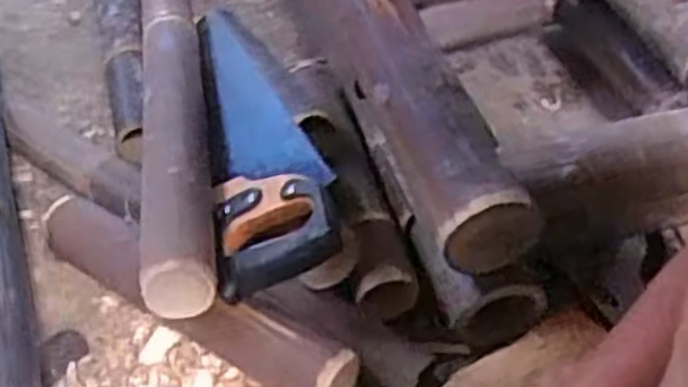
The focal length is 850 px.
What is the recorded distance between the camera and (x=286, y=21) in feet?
3.71

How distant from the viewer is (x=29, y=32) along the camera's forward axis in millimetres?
1040

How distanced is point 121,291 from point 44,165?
0.20 meters

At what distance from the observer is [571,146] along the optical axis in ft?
2.39

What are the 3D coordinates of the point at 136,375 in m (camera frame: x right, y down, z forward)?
(-0.178, 0.156, 0.704)

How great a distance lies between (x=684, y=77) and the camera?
2.735 feet

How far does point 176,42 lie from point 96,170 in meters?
0.17

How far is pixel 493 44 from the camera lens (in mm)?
1070

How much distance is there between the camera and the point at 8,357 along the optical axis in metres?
0.61

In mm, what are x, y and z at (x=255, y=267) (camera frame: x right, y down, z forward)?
(-72, 59, 674)

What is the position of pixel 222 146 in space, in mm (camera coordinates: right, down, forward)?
(-110, -41, 760)

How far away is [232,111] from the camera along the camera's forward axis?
31.48 inches

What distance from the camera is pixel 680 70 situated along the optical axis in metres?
0.83

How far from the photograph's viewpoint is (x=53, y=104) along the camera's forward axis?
0.94 meters

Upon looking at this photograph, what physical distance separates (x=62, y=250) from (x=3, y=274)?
0.12 metres
